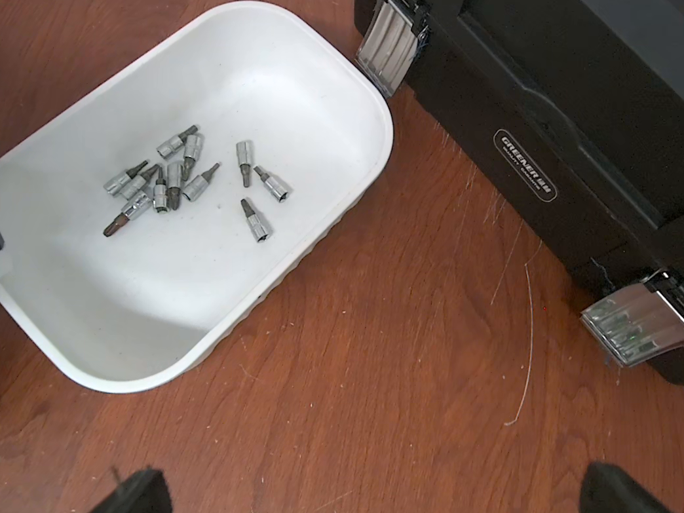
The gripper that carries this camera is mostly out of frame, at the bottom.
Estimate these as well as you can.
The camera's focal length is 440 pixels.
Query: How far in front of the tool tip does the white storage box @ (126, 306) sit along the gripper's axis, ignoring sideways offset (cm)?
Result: 18.8 cm
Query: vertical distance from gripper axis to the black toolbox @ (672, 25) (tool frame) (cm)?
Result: 8.1 cm up
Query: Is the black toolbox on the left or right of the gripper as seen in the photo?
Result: right
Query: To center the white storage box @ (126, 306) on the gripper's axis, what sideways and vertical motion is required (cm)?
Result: 17.4 cm to the left and 8.2 cm down
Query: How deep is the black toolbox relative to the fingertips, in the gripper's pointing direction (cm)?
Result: 16.2 cm
